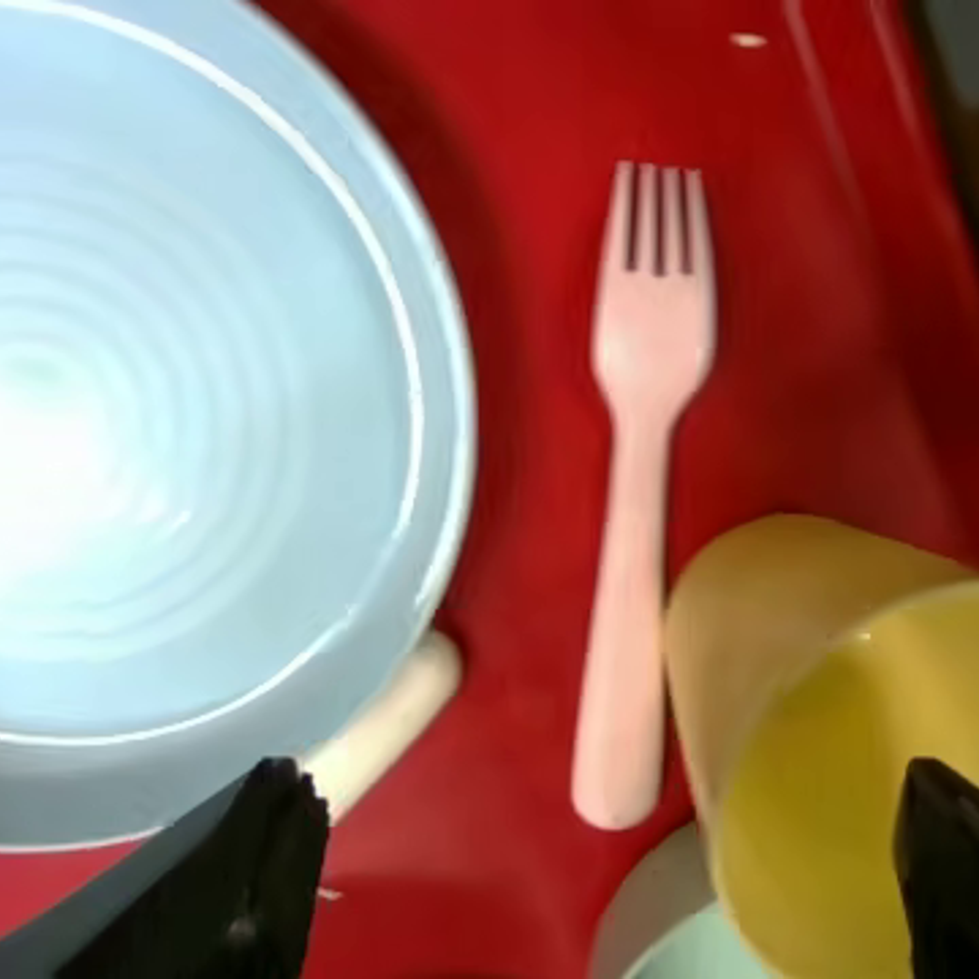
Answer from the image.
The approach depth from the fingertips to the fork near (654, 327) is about 113 mm.
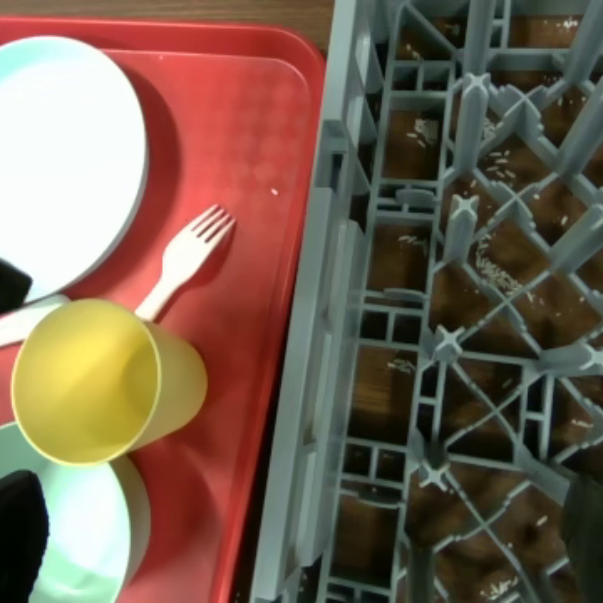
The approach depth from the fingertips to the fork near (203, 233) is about 245 mm.
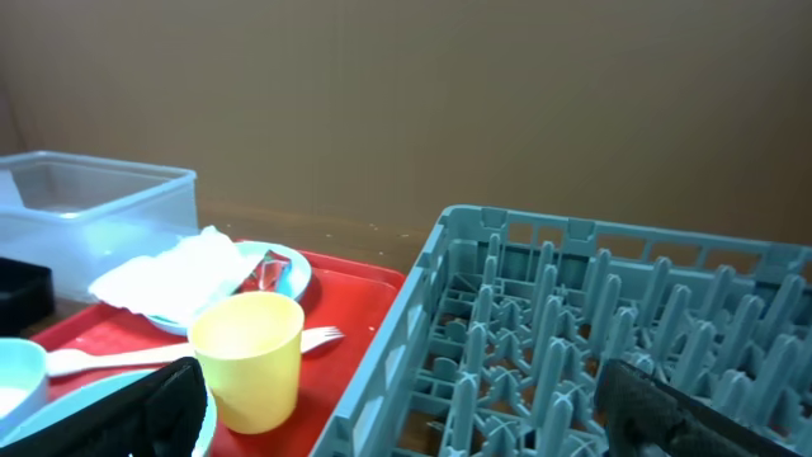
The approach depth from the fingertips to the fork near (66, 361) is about 202 mm.
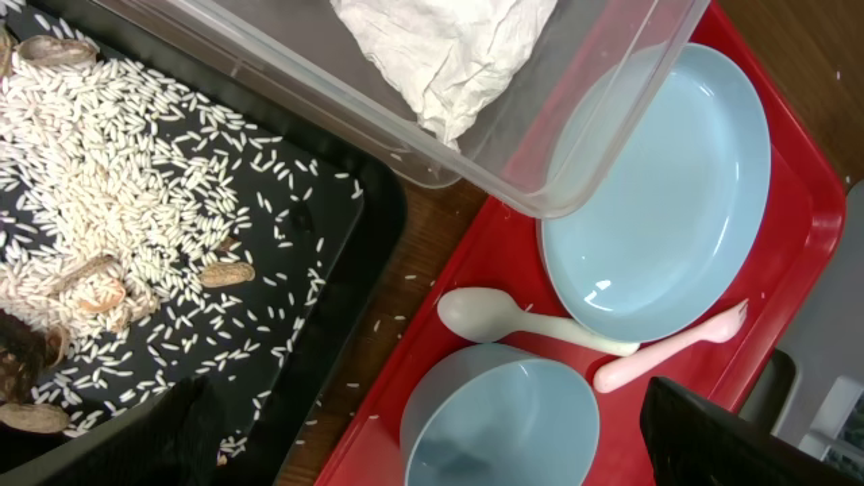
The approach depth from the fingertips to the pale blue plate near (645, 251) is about 194 mm.
